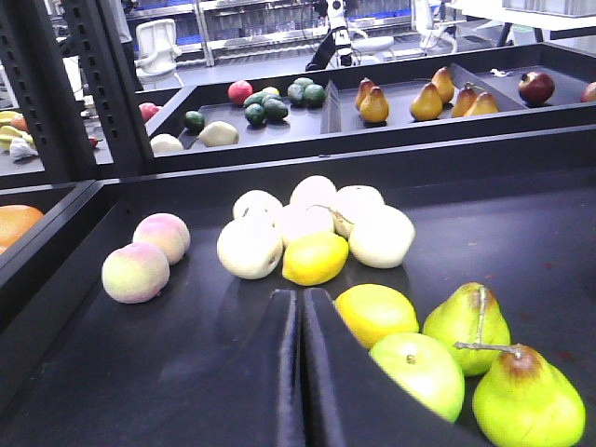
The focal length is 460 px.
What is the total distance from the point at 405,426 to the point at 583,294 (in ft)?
1.788

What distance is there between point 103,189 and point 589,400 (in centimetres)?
75.3

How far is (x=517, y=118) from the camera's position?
0.873 m

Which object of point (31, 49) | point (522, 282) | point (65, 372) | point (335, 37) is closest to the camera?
point (65, 372)

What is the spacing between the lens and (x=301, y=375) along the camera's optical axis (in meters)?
0.111

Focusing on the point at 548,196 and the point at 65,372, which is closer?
the point at 65,372

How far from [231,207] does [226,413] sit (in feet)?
2.548

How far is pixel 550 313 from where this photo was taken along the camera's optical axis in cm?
49.1

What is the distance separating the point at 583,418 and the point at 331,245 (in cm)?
30.9

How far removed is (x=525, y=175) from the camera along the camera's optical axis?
2.618 ft

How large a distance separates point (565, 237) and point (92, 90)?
75.8 cm

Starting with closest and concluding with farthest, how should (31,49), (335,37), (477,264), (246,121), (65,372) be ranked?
(65,372), (477,264), (31,49), (246,121), (335,37)

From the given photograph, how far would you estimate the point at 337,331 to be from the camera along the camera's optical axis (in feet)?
0.309

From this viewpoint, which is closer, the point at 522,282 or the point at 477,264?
the point at 522,282

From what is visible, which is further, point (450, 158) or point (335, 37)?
point (335, 37)

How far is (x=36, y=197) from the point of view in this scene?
33.45 inches

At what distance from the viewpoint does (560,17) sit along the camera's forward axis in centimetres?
200.0

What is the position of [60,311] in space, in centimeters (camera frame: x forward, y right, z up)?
(58.5, -29.6, -12.8)

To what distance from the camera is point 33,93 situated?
794mm

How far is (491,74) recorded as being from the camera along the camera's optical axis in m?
1.468

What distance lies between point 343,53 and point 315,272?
193.2cm

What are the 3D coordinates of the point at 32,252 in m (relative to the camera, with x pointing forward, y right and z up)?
(0.615, -0.348, -0.057)

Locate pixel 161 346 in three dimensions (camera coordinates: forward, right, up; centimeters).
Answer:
(52.3, -15.1, -15.5)
